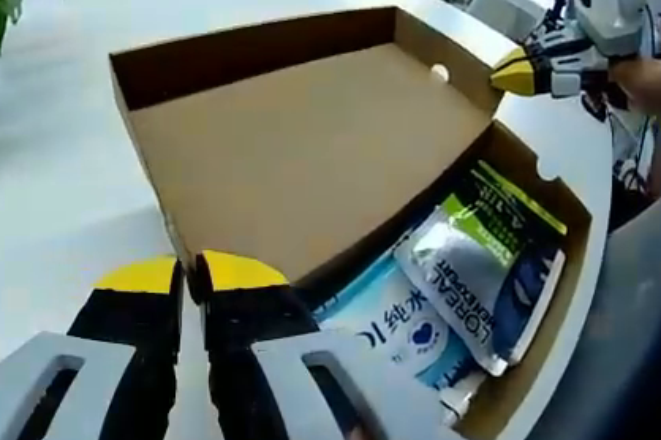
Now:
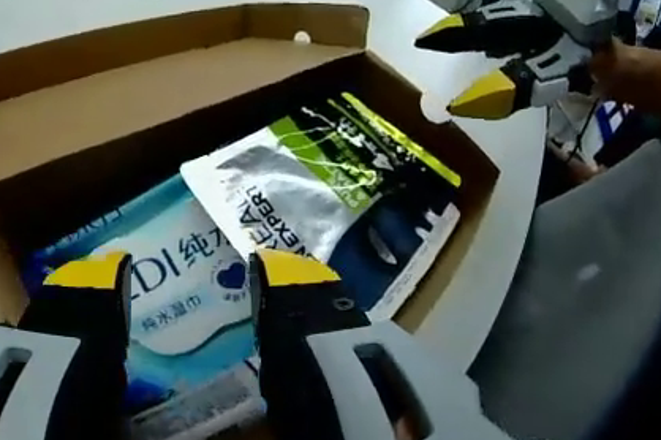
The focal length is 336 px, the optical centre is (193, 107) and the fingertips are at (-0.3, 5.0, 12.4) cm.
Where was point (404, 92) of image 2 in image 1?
[525, 158]
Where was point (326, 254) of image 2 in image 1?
[491, 306]
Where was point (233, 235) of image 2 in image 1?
[436, 302]
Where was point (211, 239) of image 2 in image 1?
[407, 307]
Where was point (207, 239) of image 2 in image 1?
[405, 308]
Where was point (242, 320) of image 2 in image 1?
[426, 368]
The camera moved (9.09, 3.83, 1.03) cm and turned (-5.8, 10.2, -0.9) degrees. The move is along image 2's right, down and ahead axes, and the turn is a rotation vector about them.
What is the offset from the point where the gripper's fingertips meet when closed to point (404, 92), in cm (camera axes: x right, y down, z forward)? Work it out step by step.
Match in image 1: (525, 158)
Lens distortion: too large to triangulate
Estimated depth ≈ 22.4 cm
Right of the camera ≈ 16.4 cm
Down from the camera ≈ -1.1 cm
Offset = (right, down, depth) - fingertips = (16.4, -1.1, 22.4) - (-0.3, 5.0, 12.4) = (16.7, -6.1, 10.0) cm
Between the fingers? no
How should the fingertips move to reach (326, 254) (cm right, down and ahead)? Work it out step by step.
Match in image 1: (491, 306)
Lens distortion: too large to triangulate
Estimated depth ≈ 14.3 cm
Right of the camera ≈ 6.5 cm
Down from the camera ≈ 7.1 cm
Offset = (right, down, depth) - fingertips = (6.5, 7.1, 14.3) - (-0.3, 5.0, 12.4) = (6.8, 2.1, 1.9) cm
Between the fingers? no
